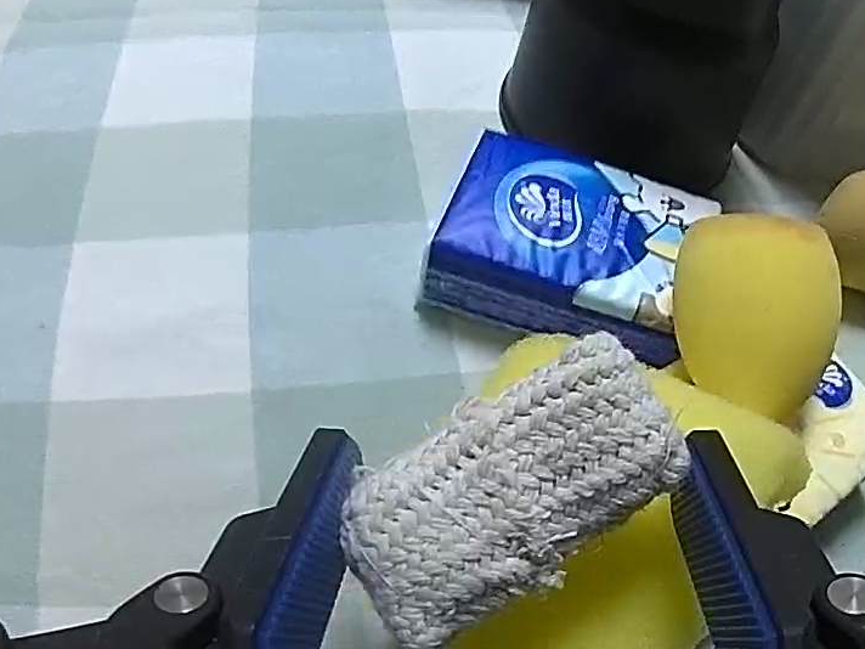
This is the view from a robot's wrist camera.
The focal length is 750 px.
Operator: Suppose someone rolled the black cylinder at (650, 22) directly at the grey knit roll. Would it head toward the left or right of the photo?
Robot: Left
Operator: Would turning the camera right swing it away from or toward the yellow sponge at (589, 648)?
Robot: Toward
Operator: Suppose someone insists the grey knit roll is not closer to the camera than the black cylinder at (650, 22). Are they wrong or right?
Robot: Wrong
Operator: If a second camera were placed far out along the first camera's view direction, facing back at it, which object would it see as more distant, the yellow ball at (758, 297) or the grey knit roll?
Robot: The grey knit roll
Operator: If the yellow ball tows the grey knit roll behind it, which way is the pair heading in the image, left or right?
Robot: Right
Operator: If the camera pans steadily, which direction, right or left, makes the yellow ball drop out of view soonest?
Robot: Left
